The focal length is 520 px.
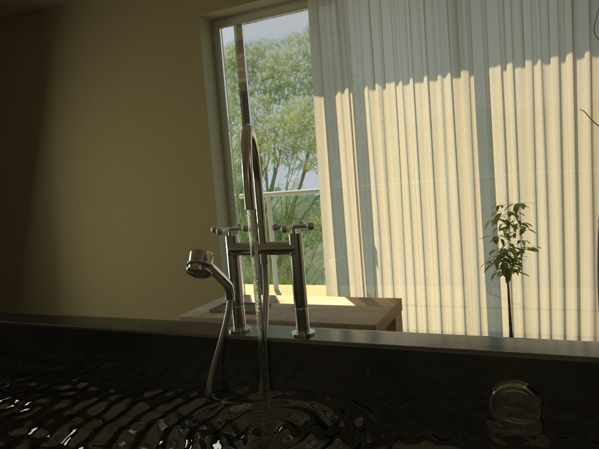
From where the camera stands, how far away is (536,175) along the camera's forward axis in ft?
9.37

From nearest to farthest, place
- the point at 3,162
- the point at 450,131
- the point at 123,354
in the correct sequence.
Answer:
1. the point at 123,354
2. the point at 450,131
3. the point at 3,162

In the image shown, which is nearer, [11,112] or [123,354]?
[123,354]

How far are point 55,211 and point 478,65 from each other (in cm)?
358

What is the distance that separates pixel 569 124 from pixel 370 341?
2.28m

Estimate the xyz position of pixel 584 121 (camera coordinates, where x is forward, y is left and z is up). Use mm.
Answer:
(2738, -1505, 500)

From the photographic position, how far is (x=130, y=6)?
394 cm

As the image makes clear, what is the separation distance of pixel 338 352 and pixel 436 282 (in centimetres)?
222

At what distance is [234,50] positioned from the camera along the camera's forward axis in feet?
12.5

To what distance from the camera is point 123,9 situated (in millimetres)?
3971

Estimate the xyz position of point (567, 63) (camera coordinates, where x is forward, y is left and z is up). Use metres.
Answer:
(2.76, -1.42, 0.81)

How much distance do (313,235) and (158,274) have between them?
51.8 inches

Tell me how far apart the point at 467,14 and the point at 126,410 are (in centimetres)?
273

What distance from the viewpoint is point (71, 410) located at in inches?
44.1

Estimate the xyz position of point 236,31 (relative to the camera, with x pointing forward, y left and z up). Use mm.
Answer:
(3780, 462, 1347)

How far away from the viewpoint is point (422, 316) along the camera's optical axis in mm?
3208

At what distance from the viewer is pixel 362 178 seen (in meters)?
3.28

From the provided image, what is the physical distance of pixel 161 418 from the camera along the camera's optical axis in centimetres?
103

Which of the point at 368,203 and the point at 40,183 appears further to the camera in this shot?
the point at 40,183

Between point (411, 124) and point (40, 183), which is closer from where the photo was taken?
point (411, 124)

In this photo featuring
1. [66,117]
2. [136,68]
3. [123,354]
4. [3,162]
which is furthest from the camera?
[3,162]

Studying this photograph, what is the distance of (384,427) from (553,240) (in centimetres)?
229

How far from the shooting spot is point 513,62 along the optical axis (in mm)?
2847
